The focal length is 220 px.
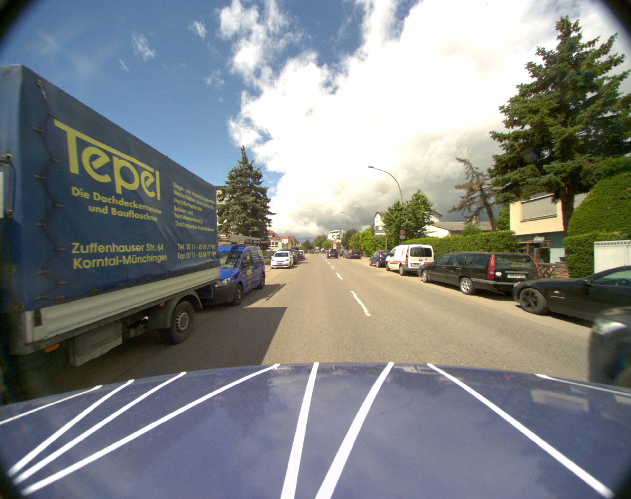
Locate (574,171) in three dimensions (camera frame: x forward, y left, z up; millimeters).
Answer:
(8700, -10110, 3152)

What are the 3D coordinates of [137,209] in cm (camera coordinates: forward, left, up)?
(279, 225, 54)

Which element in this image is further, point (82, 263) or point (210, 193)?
point (210, 193)

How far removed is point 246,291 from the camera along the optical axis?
707 cm

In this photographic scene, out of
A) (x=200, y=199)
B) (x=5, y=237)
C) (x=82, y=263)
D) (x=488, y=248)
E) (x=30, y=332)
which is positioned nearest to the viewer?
(x=5, y=237)

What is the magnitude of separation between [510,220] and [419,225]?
10.2m

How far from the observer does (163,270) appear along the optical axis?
10.7 feet

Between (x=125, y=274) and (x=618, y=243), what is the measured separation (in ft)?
38.0

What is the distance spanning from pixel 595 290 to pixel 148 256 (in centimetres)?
744

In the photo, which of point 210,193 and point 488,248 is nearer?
point 210,193

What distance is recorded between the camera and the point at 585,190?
11.4m

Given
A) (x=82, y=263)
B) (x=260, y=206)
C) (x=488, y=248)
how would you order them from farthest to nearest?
1. (x=260, y=206)
2. (x=488, y=248)
3. (x=82, y=263)

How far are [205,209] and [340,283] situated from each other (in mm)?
7305

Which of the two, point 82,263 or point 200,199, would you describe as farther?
point 200,199

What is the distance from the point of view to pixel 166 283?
3.25 meters

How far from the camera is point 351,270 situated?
16353 mm

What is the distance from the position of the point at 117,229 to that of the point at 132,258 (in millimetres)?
371

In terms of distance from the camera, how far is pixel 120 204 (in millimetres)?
2539

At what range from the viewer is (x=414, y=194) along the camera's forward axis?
2295 cm

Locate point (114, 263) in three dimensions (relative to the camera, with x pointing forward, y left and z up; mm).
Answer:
(2430, 2221, -125)

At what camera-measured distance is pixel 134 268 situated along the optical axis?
8.80 ft

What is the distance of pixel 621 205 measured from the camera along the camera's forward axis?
260 inches

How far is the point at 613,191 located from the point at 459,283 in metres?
5.19
